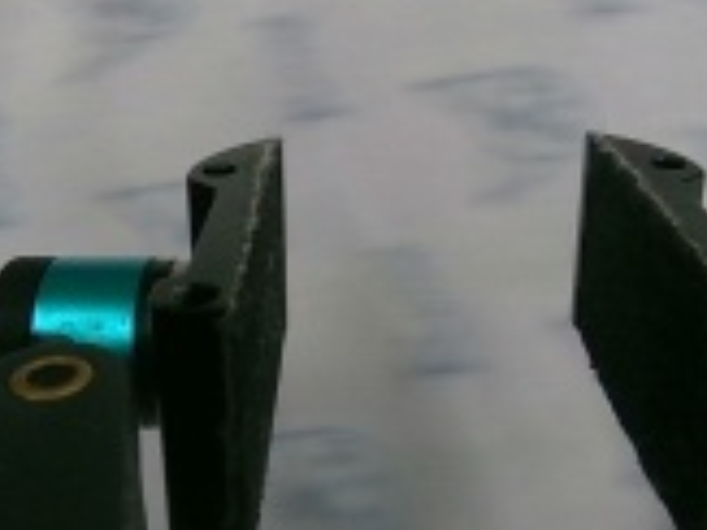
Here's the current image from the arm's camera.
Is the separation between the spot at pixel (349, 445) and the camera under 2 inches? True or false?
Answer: false
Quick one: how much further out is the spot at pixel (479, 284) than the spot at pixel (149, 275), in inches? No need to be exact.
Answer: 3 inches
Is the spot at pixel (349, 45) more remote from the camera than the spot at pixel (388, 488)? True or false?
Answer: true
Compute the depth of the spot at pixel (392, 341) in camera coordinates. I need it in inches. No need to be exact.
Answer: 6 inches
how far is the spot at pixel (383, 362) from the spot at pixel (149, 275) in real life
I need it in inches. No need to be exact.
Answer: 3 inches
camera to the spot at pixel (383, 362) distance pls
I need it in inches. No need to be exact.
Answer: 6 inches
